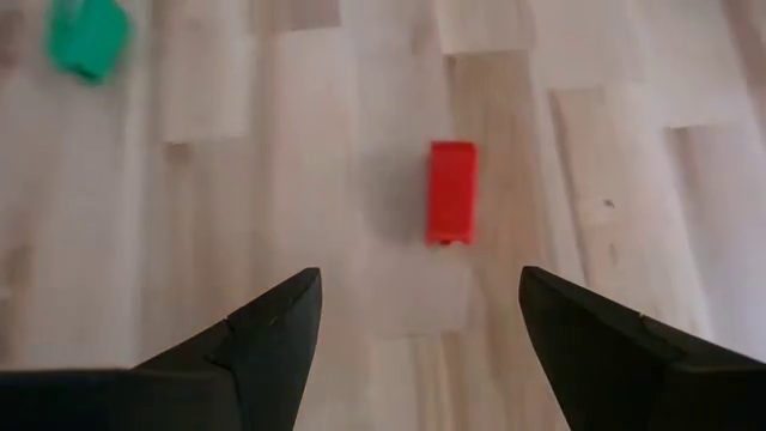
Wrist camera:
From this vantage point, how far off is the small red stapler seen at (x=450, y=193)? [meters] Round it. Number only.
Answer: 0.14
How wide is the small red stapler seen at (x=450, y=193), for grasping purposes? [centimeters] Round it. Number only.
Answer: 2
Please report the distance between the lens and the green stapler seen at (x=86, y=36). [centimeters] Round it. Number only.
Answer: 16
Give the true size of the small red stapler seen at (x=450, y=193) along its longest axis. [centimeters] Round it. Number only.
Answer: 4
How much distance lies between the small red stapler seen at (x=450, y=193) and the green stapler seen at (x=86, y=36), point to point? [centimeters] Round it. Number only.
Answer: 16
